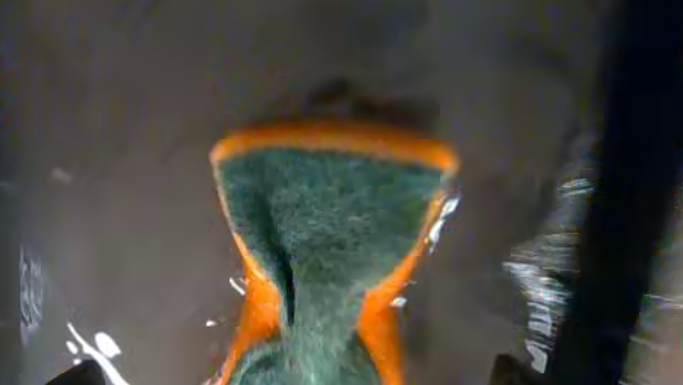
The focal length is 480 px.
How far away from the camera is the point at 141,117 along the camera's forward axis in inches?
4.92

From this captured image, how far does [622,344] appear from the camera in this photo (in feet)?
0.425

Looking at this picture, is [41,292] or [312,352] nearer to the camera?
[312,352]

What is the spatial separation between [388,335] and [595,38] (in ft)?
0.271

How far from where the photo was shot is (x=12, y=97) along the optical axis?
0.126 meters

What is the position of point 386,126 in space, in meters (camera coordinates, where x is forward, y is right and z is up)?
(0.119, 0.011, 0.016)

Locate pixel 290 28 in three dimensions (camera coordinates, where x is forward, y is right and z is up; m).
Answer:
(0.117, -0.013, 0.040)

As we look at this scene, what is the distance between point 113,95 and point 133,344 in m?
0.075

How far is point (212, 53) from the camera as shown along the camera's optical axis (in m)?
0.120

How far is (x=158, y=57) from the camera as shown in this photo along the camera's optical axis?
0.121 meters

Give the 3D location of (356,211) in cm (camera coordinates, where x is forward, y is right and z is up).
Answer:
(10.0, 0.3, -0.4)

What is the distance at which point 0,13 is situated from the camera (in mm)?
121

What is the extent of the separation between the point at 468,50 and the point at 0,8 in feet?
0.398

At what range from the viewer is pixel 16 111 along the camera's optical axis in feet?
0.417

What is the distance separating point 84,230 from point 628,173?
145 mm

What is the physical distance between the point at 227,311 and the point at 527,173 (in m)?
0.089

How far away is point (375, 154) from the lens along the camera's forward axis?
97mm

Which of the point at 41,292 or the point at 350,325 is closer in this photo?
the point at 350,325

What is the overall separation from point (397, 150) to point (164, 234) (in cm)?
7.3

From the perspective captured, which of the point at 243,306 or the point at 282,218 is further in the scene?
the point at 243,306

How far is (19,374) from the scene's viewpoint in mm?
147
